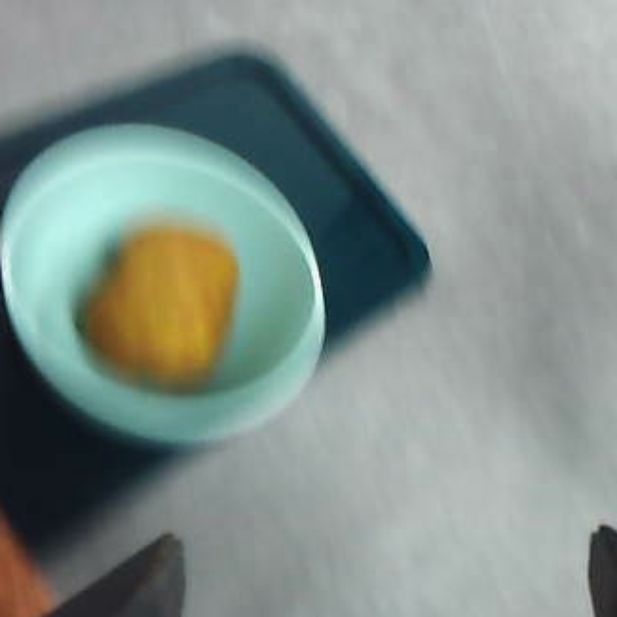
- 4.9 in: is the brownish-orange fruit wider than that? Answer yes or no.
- no
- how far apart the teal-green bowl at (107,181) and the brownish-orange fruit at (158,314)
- 2.4 in
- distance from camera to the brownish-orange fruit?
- 13.6 in
